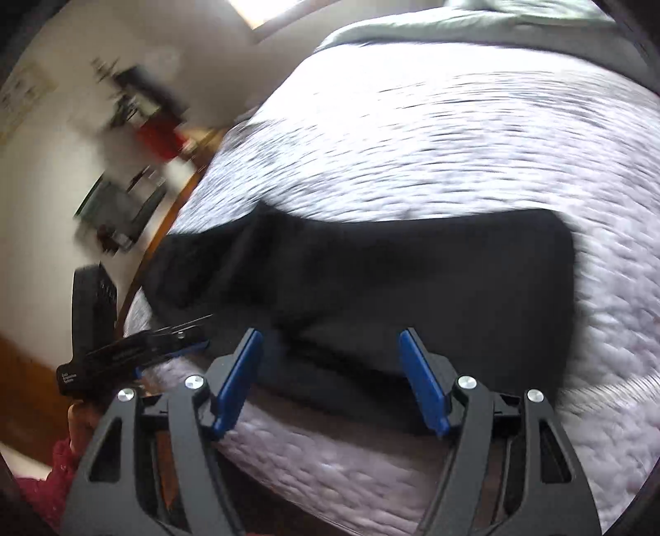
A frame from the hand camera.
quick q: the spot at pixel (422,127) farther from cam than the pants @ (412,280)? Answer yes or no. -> yes
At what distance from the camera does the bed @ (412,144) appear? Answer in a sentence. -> The estimated depth of the bed @ (412,144) from the camera is 0.312 m.
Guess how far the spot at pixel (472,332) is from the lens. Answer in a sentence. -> The distance from the camera to the spot at pixel (472,332) is 0.170 m.
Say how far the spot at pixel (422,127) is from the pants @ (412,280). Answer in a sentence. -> The segment joining the spot at pixel (422,127) and the pants @ (412,280) has a length of 0.262 m.
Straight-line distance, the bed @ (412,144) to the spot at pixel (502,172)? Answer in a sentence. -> A straight line from the bed @ (412,144) to the spot at pixel (502,172) would be 0.138 m long.
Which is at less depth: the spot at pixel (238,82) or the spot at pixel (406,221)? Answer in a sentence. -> Checking the spot at pixel (238,82) against the spot at pixel (406,221), the one with less depth is the spot at pixel (406,221).
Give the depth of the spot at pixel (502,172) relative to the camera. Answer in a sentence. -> From where the picture was taken, the spot at pixel (502,172) is about 0.219 m away.
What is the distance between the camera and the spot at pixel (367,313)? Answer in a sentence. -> Relative to the camera, the spot at pixel (367,313) sits at a depth of 0.216 m.
